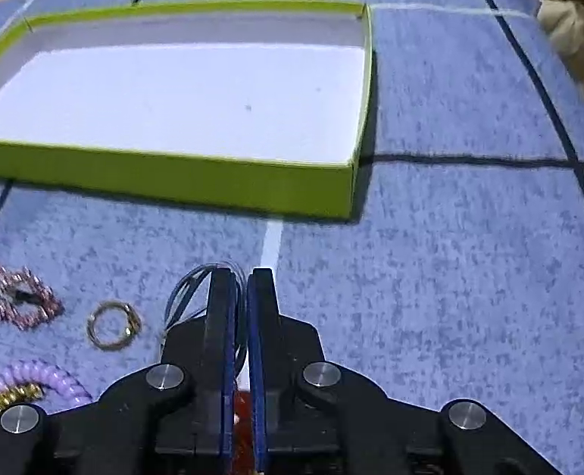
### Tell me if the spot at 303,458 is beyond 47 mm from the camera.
yes

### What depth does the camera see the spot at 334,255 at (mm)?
I'd estimate 195 mm.

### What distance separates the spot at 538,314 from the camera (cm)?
Close to 16.8 cm.

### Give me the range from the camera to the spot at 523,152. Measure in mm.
Its depth is about 220 mm.

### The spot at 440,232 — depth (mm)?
I'd estimate 197 mm.

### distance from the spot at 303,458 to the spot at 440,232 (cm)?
Best guess: 14.6 cm.

